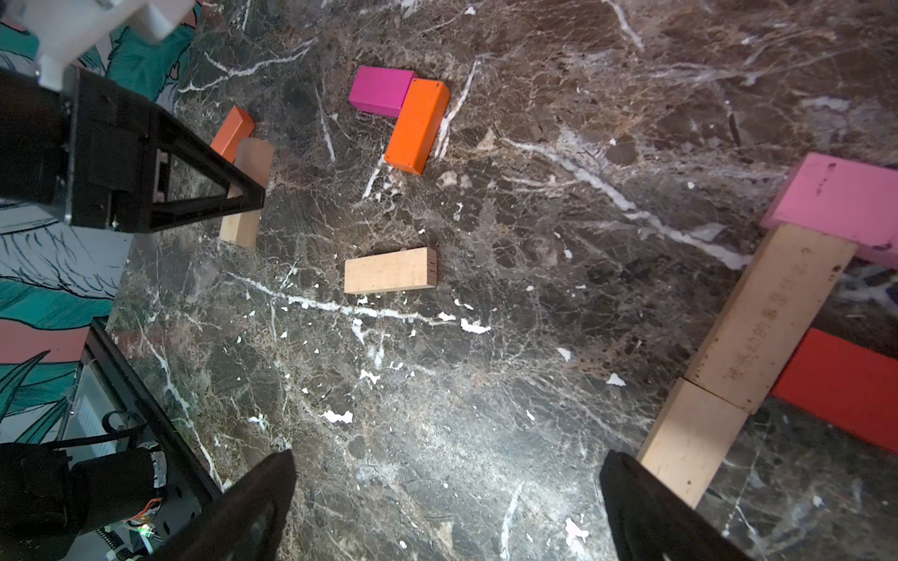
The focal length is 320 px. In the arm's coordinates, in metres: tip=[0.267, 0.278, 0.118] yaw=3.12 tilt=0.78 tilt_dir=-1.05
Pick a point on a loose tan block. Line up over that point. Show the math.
Loose tan block: pixel (389, 270)
Going straight down, the gripper lands at: (527, 411)
Gap right in the image ≈ -0.092 m
Gap up in the image ≈ 0.086 m
Image right, in the arm's axes = (cos(yaw), sin(yaw)) = (cos(3.12), sin(3.12)) = (-1.000, 0.022)
Image up, in the arm's axes = (-sin(yaw), cos(yaw)) = (-0.022, -1.000)
Move = gap right × image right + gap up × image up = -0.092 × (-1.000, 0.022) + 0.086 × (-0.022, -1.000) = (0.090, -0.088) m
New position = tip + move = (0.267, 0.278) + (0.090, -0.088) = (0.357, 0.190) m
Length of the move = √(0.090² + (-0.088)²) = 0.126 m
Lined up already (within 0.02 m)? 0.126 ≥ 0.02, so no
